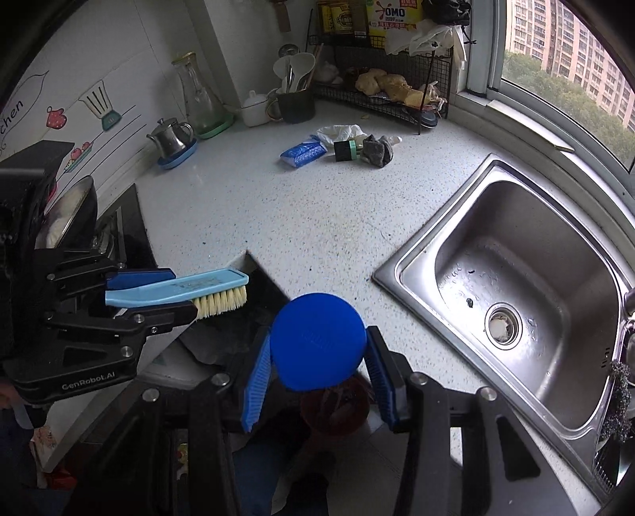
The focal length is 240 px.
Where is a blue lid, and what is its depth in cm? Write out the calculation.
Location: (318, 334)
Endpoints: (310, 293), (326, 387)
Size in the image = sqrt((326 - 310)**2 + (387 - 293)**2) = 95 px
Physical size ~ 4.3 cm
Depth = focal length * physical size / size in the image = 240 * 4.3 / 95 = 10.9 cm
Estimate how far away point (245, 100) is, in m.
0.49
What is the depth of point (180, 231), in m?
0.38
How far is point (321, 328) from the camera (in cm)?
10.4
